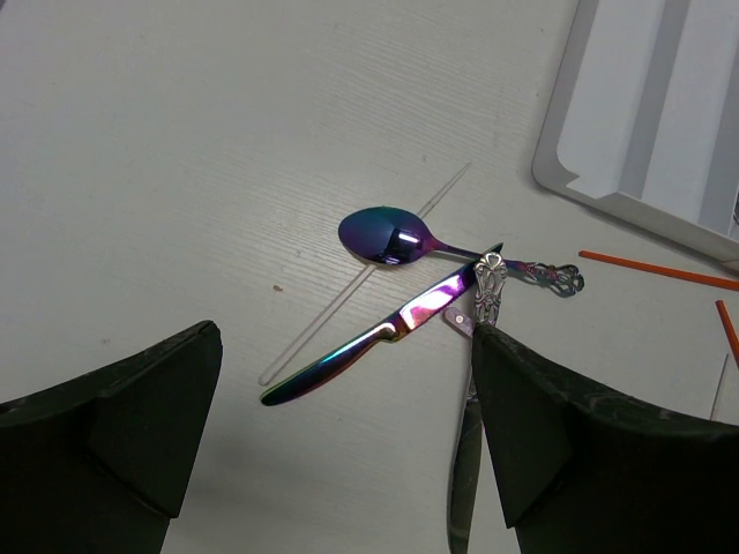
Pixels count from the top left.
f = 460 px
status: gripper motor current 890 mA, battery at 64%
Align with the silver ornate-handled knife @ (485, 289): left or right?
Pretty sure it's right.
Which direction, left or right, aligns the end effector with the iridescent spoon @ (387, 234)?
Confirmed: right.
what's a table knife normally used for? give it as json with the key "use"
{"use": "cutting and spreading food"}
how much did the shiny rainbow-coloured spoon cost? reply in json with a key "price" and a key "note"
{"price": null, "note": "can't tell the price from a photo"}
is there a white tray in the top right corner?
yes, there is
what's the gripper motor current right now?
the gripper motor current is 890 mA.
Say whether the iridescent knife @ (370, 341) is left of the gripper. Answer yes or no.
no
